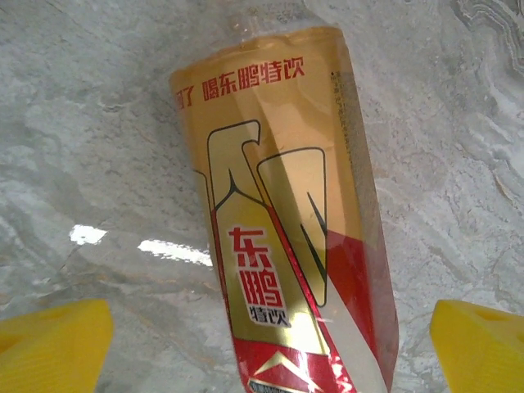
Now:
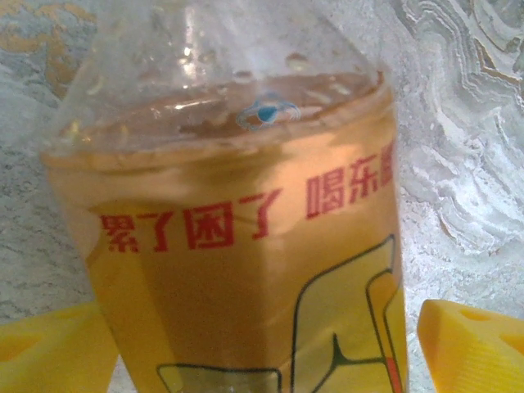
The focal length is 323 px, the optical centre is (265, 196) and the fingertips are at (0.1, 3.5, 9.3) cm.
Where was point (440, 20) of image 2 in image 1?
[492, 18]
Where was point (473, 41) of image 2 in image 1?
[521, 33]
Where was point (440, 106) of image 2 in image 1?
[493, 82]
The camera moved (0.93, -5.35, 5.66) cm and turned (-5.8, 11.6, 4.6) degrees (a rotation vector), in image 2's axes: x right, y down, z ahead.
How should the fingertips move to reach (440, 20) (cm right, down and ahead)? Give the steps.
Same point in image 1: (492, 18)
Lens distortion: small
Without the rotation = (492, 18) rotated by (5.8, -11.6, -4.6) degrees = (401, -19)
Parallax in x = 401 − 440 = -39 px
Pixels from centre = 401 − 265 = 136 px
Depth = (focal length × move right − pixels from centre × move ahead) / parallax = (323 × 0.93 − 136 × 5.66) / (-39) = (300.39 − 769.76) / (-39) = -469.37 / (-39) = 12.0 cm
Right of the camera ≈ 6.6 cm
Down from the camera ≈ -6.6 cm
From the fingertips = (right, down, depth) − fingertips = (6.6, -6.6, 12.0) − (0.1, 3.5, 9.3) = (6.5, -10.1, 2.7) cm
Between the fingers? no
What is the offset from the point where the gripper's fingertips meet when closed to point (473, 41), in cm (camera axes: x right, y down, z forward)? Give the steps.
Same point in image 1: (521, 33)
Lens distortion: small
Without the rotation = (521, 33) rotated by (5.8, -11.6, -4.6) degrees = (425, -3)
Parallax in x = 425 − 473 = -48 px
Pixels from centre = 425 − 265 = 160 px
Depth = (focal length × move right − pixels from centre × move ahead) / parallax = (323 × 0.93 − 160 × 5.66) / (-48) = (300.39 − 905.6) / (-48) = -605.21 / (-48) = 12.6 cm
Right of the camera ≈ 8.2 cm
Down from the camera ≈ -6.2 cm
From the fingertips = (right, down, depth) − fingertips = (8.2, -6.2, 12.6) − (0.1, 3.5, 9.3) = (8.1, -9.7, 3.3) cm
Between the fingers? no
